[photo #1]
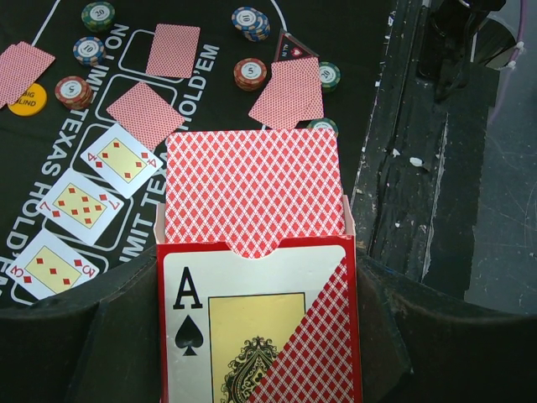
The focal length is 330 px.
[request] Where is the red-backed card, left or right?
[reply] Left.
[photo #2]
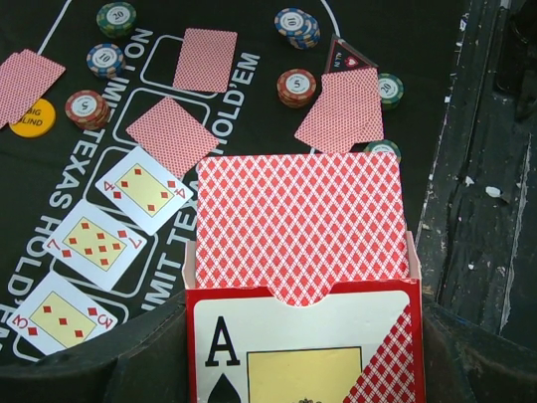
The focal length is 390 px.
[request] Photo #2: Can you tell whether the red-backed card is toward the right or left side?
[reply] Left.
